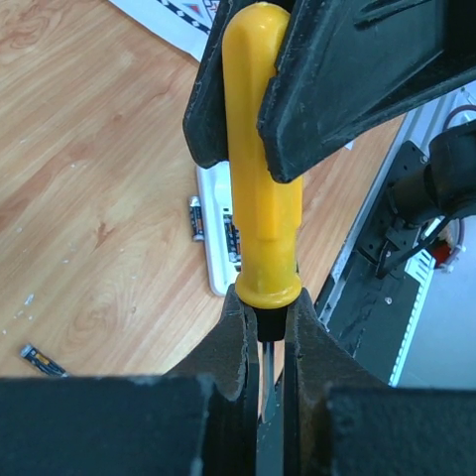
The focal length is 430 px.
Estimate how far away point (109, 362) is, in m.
0.330
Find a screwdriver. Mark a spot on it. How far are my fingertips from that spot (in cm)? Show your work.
Where the fingertips would meet: at (272, 292), depth ~ 14.9 cm
Screwdriver: at (267, 200), depth ~ 9.9 cm
Ahead = object depth - fingertip depth = 9.9 - 14.9 = -5.0 cm
Right of the fingertips ~ -0.1 cm
Down from the fingertips ~ -2.7 cm
Straight-line distance = sqrt(ahead**2 + right**2 + down**2) = sqrt((-5.0)**2 + (-0.1)**2 + (-2.7)**2) = 5.7 cm
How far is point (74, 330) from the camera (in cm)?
32.4
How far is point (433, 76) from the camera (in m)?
0.111
